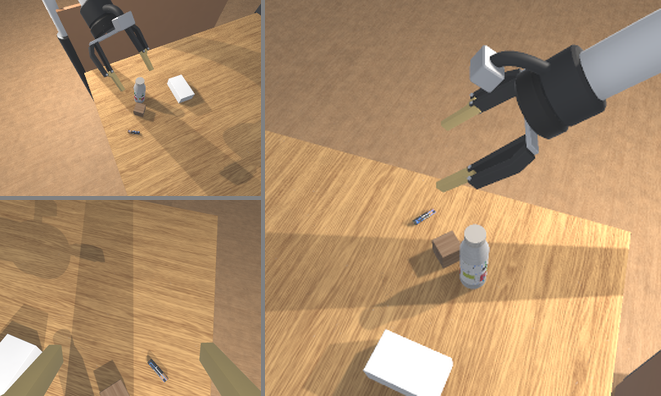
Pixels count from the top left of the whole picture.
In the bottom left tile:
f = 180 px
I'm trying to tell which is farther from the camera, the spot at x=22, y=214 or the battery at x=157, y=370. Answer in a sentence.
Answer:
From the camera's viewpoint, the farther of the spot at x=22, y=214 and the battery at x=157, y=370 is the spot at x=22, y=214.
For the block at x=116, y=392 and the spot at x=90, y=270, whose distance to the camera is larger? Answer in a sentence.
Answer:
In this photo, of the block at x=116, y=392 and the spot at x=90, y=270, the more distant one is the spot at x=90, y=270.
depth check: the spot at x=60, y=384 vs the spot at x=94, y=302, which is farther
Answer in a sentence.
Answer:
Between the spot at x=60, y=384 and the spot at x=94, y=302, the more distant from the lens is the spot at x=94, y=302.
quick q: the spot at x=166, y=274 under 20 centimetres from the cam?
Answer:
no
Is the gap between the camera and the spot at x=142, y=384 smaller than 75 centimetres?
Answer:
yes
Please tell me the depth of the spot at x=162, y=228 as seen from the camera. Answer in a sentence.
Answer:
The z-distance from the camera to the spot at x=162, y=228 is 59.6 centimetres.
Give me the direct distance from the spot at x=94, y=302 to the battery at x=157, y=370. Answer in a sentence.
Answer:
Taking depth into account, the spot at x=94, y=302 and the battery at x=157, y=370 are 19.8 centimetres apart.
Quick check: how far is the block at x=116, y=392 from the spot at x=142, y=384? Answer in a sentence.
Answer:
Taking depth into account, the block at x=116, y=392 and the spot at x=142, y=384 are 6.1 centimetres apart.
